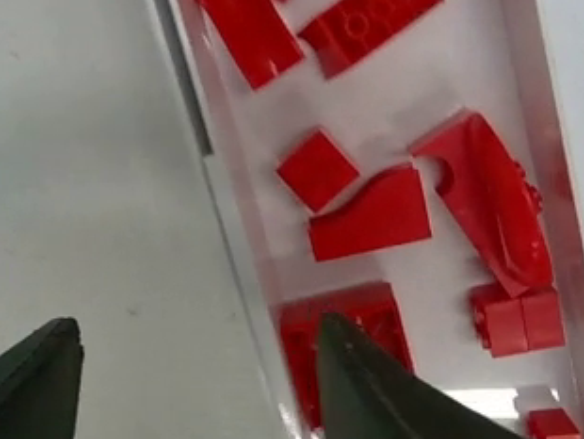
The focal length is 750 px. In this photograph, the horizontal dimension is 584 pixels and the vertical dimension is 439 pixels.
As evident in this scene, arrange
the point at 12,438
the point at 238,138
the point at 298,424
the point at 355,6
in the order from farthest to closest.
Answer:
the point at 298,424
the point at 238,138
the point at 355,6
the point at 12,438

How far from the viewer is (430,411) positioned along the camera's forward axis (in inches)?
3.71

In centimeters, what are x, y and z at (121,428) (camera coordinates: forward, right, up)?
(24.7, -5.8, -7.1)

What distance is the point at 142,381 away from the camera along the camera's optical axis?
24.2cm

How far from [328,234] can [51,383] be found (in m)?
0.107

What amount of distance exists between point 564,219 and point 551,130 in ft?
0.086

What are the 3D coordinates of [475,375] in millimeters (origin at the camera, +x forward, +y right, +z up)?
(227, 55, -47)

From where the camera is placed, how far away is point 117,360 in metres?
0.241

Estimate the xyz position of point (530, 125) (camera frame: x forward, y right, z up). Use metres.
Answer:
(0.207, 0.064, 0.025)

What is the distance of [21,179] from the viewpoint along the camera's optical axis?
22.7 cm

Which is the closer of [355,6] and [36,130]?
[355,6]

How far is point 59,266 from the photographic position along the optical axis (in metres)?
0.234

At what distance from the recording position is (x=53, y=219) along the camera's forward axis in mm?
230

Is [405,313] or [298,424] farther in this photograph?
[298,424]

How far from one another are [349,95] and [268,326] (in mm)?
72

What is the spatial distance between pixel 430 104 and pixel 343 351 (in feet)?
0.351

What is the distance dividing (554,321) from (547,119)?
5.6 centimetres

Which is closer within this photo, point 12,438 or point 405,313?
point 12,438

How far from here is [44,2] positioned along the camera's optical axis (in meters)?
0.213

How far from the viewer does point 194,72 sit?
0.207 metres

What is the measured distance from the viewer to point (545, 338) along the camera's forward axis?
0.215 m

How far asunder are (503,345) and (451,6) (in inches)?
3.72

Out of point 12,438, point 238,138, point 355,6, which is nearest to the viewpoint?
point 12,438
